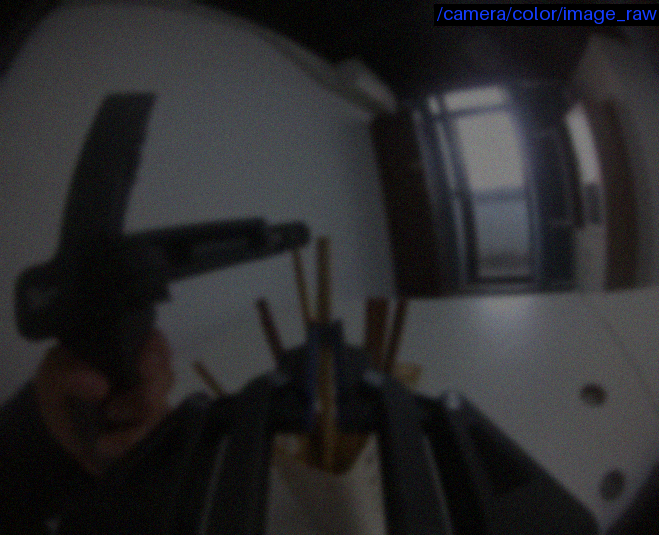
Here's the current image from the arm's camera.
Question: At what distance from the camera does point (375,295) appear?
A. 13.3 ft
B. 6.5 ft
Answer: B

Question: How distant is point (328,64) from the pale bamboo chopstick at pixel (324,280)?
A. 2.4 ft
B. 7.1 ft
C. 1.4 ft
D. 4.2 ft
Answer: B

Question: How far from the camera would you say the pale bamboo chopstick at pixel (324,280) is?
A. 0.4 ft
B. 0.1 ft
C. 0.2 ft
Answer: A

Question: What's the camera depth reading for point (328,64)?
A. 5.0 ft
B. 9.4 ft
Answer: A

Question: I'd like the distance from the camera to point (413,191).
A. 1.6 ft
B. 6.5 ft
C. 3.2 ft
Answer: B

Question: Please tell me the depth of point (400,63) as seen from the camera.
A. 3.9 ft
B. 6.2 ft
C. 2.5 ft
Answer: B

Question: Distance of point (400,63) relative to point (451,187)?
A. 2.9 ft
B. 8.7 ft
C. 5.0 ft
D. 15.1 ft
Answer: C

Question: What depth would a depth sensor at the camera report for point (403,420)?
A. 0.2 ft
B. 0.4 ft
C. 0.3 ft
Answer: A

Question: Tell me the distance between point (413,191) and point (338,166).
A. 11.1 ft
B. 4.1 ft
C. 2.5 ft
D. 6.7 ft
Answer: C

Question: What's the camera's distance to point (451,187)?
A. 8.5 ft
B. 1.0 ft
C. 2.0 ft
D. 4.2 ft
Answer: A

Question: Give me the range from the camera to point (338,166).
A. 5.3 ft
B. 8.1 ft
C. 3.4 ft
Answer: A

